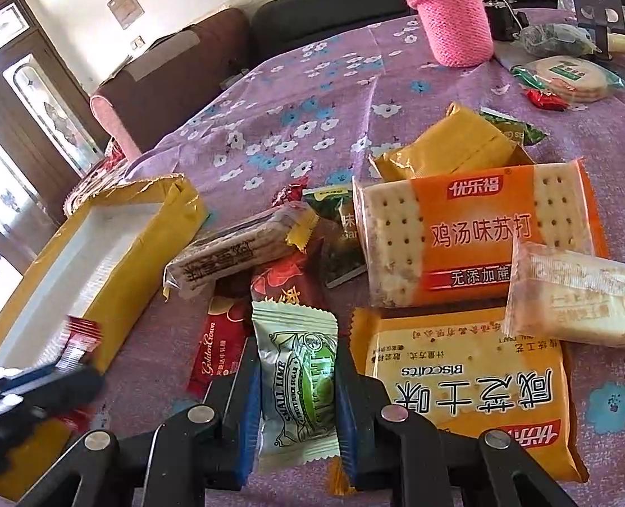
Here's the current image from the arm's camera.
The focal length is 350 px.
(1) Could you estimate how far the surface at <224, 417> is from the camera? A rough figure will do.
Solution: Along the camera's viewing axis, the surface at <224, 417> is 76 mm out.
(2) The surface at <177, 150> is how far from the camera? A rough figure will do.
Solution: The distance from the camera to the surface at <177, 150> is 416 mm.
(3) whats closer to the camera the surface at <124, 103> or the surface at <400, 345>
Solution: Comparing the surface at <124, 103> with the surface at <400, 345>, the nearer to the camera is the surface at <400, 345>.
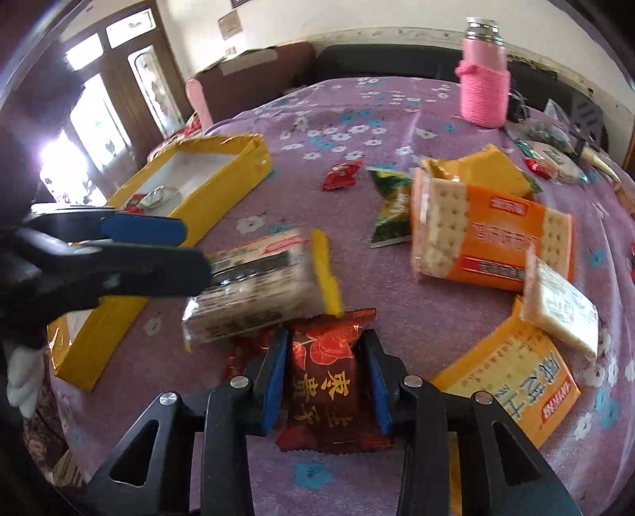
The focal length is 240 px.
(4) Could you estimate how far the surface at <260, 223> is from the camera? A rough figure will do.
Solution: Along the camera's viewing axis, the surface at <260, 223> is 201 mm out.
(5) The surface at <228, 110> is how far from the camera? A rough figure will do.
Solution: The distance from the camera to the surface at <228, 110> is 1092 mm.
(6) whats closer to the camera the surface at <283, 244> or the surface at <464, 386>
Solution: Comparing the surface at <283, 244> with the surface at <464, 386>, the nearer to the camera is the surface at <464, 386>.
